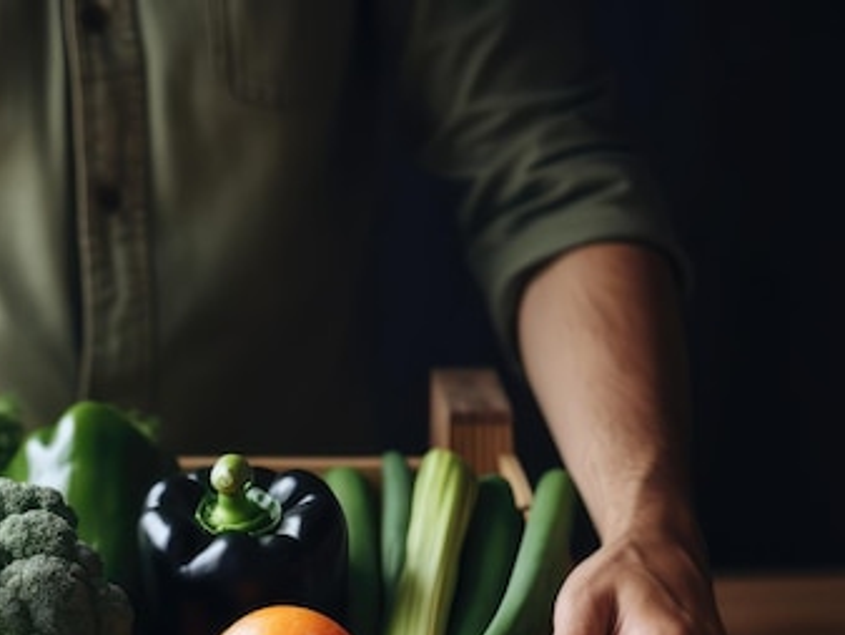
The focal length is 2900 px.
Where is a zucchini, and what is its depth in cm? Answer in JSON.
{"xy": [425, 581], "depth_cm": 131.8}
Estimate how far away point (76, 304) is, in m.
1.706
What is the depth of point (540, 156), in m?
1.635
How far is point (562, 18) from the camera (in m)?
1.675
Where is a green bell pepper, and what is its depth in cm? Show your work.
Location: (101, 480)
Endpoints: (71, 405), (149, 616)
Apparent size = sqrt((149 - 71)^2 + (616 - 405)^2) = 225 px
True size ≈ 10.9 cm
Depth = focal length * true size / apparent size = 2900 * 10.9 / 225 = 140.5 cm
